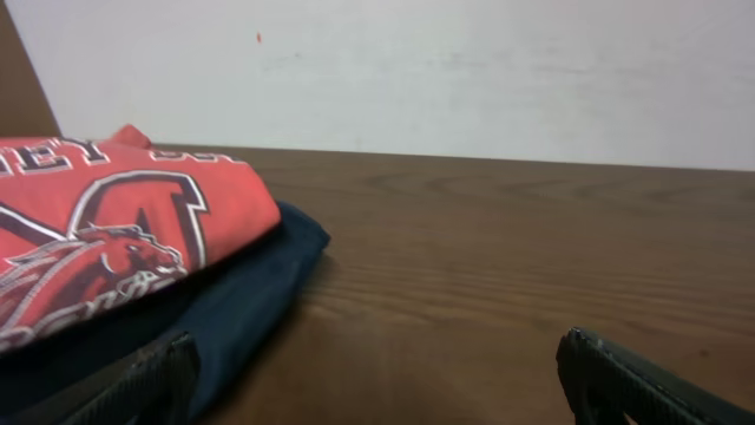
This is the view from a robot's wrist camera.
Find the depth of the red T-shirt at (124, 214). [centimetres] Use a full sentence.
Looking through the camera, the red T-shirt at (124, 214) is about 20.1 centimetres away.
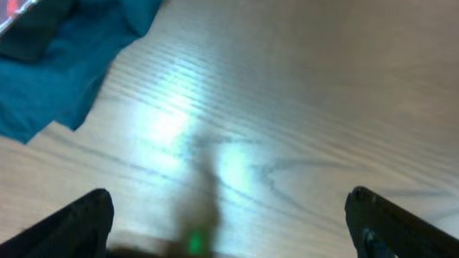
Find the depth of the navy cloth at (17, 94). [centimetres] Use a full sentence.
Looking through the camera, the navy cloth at (17, 94) is about 18.5 centimetres away.
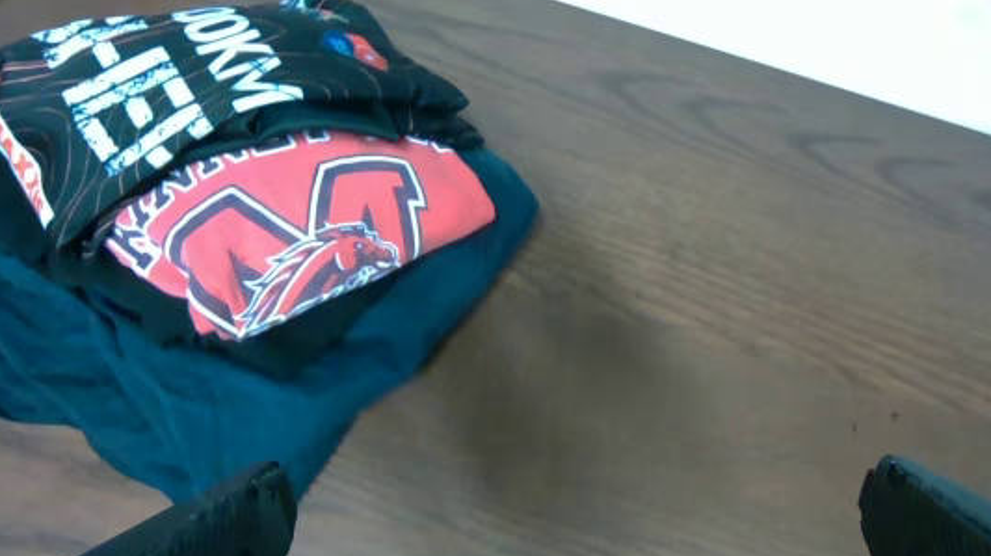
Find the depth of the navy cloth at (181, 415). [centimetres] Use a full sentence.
Looking through the camera, the navy cloth at (181, 415) is about 29.8 centimetres away.
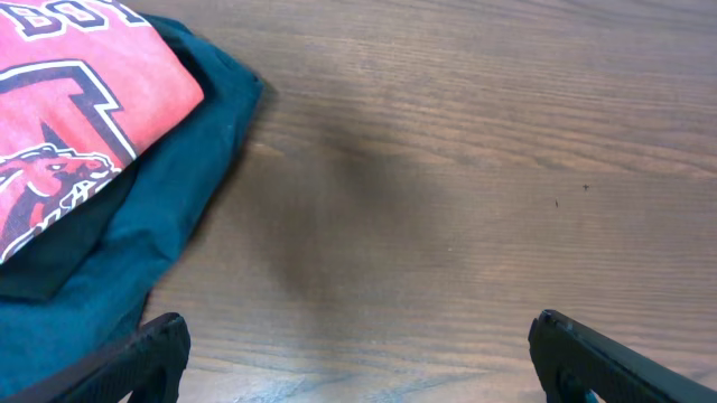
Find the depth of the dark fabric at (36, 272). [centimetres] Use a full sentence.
Looking through the camera, the dark fabric at (36, 272) is about 20.8 centimetres away.
